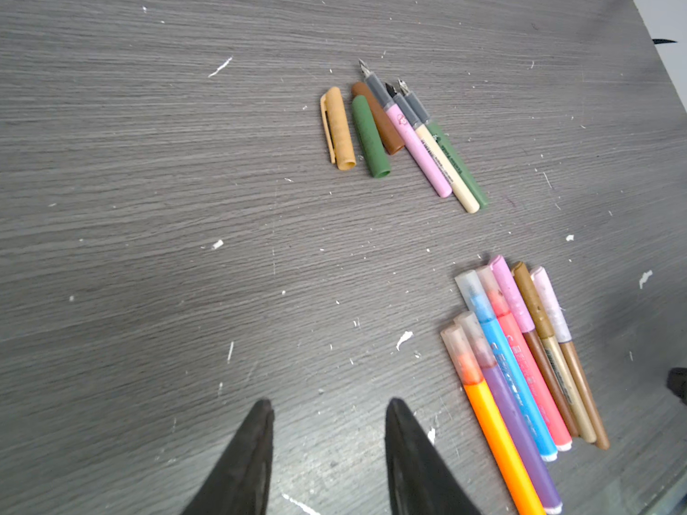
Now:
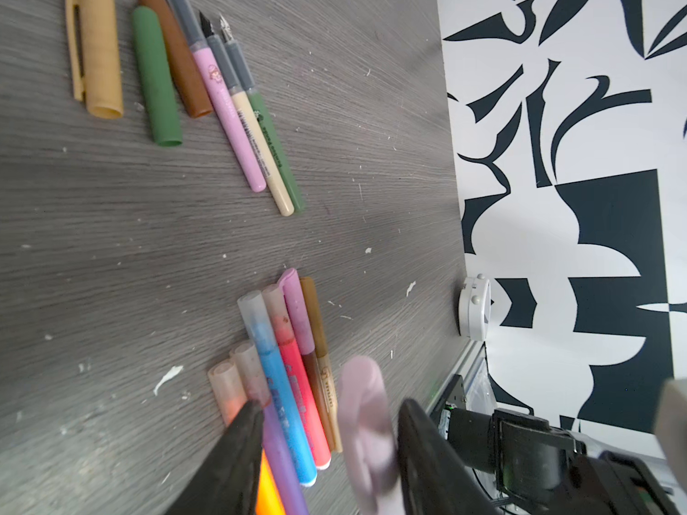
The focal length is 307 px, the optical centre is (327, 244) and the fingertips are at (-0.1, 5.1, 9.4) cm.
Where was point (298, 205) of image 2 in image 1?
[483, 202]
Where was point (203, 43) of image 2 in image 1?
[391, 102]
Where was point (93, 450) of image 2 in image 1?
[368, 379]
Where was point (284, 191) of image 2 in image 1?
[467, 192]
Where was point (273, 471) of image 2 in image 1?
[509, 432]
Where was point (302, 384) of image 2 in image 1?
[525, 355]
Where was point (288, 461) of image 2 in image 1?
[523, 427]
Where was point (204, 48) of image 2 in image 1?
[392, 105]
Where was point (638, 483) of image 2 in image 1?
out of view
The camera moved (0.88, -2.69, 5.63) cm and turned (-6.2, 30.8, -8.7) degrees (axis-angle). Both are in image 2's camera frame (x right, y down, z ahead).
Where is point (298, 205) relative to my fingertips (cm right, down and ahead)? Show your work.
Match in image 1: (483, 202)
Lens distortion: small
With the camera's turn undone = (483, 202) rotated by (6.2, -30.8, 8.7) degrees = (314, 184)
Shift in y = 184 - 205 = -21 px
Pixels from centre = 184 - 244 = -60 px
Depth = (focal length * move down - pixels from centre * move ahead) / shift = (307 * (-2.69) - (-60) * 5.63) / (-21) = (-825.83 - (-337.8)) / (-21) = -488.03 / (-21) = 23.2 cm
Right of the camera ~ -2.2 cm
Down from the camera ~ -2.7 cm
Offset = (right, down, depth) - fingertips = (-2.2, -2.7, 23.2) - (-0.1, 5.1, 9.4) = (-2.1, -7.8, 13.8) cm
Between the fingers? no
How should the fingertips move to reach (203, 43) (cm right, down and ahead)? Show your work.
Match in image 1: (391, 102)
Lens distortion: small
With the camera's turn undone = (391, 102) rotated by (6.2, -30.8, 8.7) degrees = (246, 55)
Shift in x = 246 - 203 = 43 px
Pixels from centre = 246 - 327 = -81 px
Depth = (focal length * move right - pixels from centre * move ahead) / shift = (307 * 0.88 - (-81) * 5.63) / 43 = (270.16 - (-456.03)) / 43 = 726.19 / 43 = 16.9 cm
Right of the camera ~ -6.9 cm
Down from the camera ~ -10.3 cm
Offset = (right, down, depth) - fingertips = (-6.9, -10.3, 16.9) - (-0.1, 5.1, 9.4) = (-6.8, -15.4, 7.5) cm
Between the fingers? no
